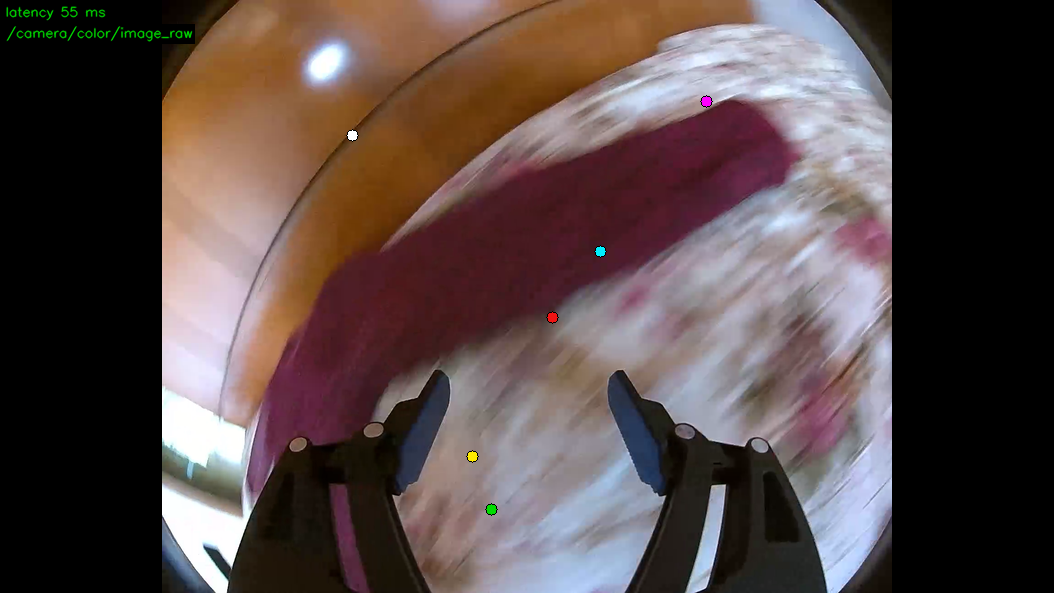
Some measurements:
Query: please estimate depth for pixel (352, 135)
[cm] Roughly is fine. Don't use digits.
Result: Twenty-eight centimetres.
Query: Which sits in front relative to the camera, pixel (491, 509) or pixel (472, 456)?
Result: Pixel (491, 509).
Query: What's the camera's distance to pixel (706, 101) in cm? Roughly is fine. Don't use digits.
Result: Twenty centimetres.
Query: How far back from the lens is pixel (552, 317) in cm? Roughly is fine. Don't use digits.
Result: Nineteen centimetres.
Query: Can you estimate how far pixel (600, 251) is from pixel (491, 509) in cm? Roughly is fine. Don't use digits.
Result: Nineteen centimetres.
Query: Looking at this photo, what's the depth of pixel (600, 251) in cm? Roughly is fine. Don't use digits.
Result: Twenty centimetres.
